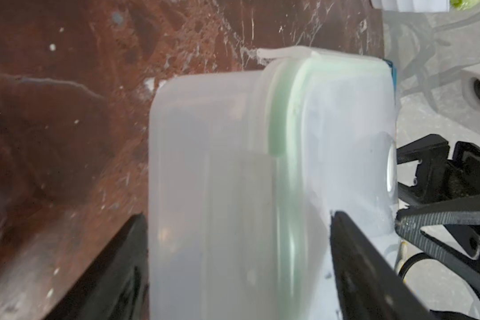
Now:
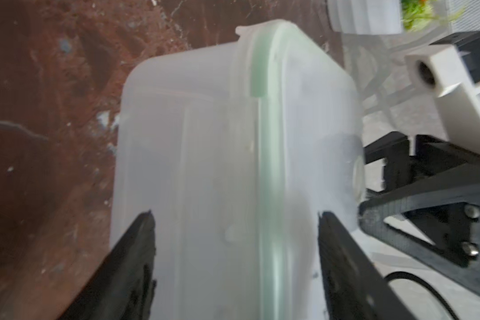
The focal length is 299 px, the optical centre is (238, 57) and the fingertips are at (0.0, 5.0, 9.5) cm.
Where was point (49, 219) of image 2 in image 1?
[107, 165]
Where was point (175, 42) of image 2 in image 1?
[213, 17]
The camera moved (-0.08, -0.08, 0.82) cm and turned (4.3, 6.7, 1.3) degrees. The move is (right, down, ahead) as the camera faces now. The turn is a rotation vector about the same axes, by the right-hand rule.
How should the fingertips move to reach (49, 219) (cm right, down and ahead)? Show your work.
In image 1: (107, 165)
Lens distortion: small
Corrected for the turn = (107, 165) rotated by (-4.3, -6.7, -1.3) degrees = (61, 203)
Parallax in y = 203 − 219 = -16 px
Pixels from centre = 203 − 57 = 146 px
Depth = (focal length × move down − pixels from centre × move ahead) ÷ parallax = (299 × (-0.08) − 146 × 0.82) ÷ (-16) = (-23.92 − 119.72) ÷ (-16) = -143.64 ÷ (-16) = 9.0 cm
Right of the camera ≈ -5.7 cm
Down from the camera ≈ 4.6 cm
From the fingertips = (right, down, depth) − fingertips = (-5.7, 4.6, 9.0) − (0.0, 5.0, 9.5) = (-5.7, -0.4, -0.5) cm
Between the fingers? no
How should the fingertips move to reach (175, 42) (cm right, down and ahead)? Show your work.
In image 1: (213, 17)
Lens distortion: small
Corrected for the turn = (213, 17) rotated by (-4.3, -6.7, -1.3) degrees = (177, 40)
Parallax in x = 177 − 175 = 2 px, too small to triangulate
Estimated depth ≈ 16.3 cm
Right of the camera = (x − centre x) × depth ÷ focal length = (175 − 238) × 16.3 ÷ 299 = -3.4 cm
Down from the camera = (y − centre y) × depth ÷ focal length = (42 − 57) × 16.3 ÷ 299 = -0.8 cm
From the fingertips = (right, down, depth) − fingertips = (-3.4, -0.8, 16.3) − (0.0, 5.0, 9.5) = (-3.4, -5.8, 6.8) cm
Between the fingers? no
